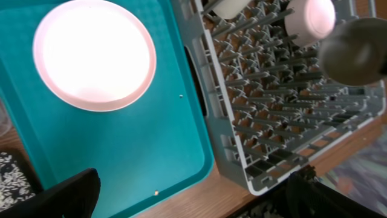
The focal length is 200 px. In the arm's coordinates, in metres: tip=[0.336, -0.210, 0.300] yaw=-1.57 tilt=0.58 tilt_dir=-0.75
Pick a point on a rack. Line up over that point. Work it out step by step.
Rack: pixel (278, 115)
Spot straight below the gripper: (128, 120)
Gap right in the image ≈ 0.342 m
Gap up in the image ≈ 0.004 m
Image right, in the arm's axes = (cos(yaw), sin(yaw)) = (cos(-1.57), sin(-1.57)) = (0.001, -1.000)
Image up, in the arm's axes = (-sin(yaw), cos(yaw)) = (1.000, 0.001)
Move = gap right · image right + gap up · image up = 0.342 · (0.001, -1.000) + 0.004 · (1.000, 0.001) = (0.004, -0.342) m
New position = tip + move = (0.336, -0.210) + (0.004, -0.342) = (0.340, -0.552) m
Distance to move = √(0.004² + (-0.342)²) = 0.342 m
Lined up before moving (within 0.02 m)? 0.342 ≥ 0.02, so no
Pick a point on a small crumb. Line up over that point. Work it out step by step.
Small crumb: pixel (156, 193)
Spot straight below the gripper: (128, 120)
Gap right in the image ≈ 0.052 m
Gap up in the image ≈ -0.151 m
Image right, in the arm's axes = (cos(yaw), sin(yaw)) = (cos(-1.57), sin(-1.57)) = (0.001, -1.000)
Image up, in the arm's axes = (-sin(yaw), cos(yaw)) = (1.000, 0.001)
Move = gap right · image right + gap up · image up = 0.052 · (0.001, -1.000) + (-0.151) · (1.000, 0.001) = (-0.151, -0.052) m
New position = tip + move = (0.336, -0.210) + (-0.151, -0.052) = (0.185, -0.262) m
Distance to move = √((-0.151)² + (-0.052)²) = 0.160 m
Lined up before moving (within 0.02 m)? 0.160 ≥ 0.02, so no
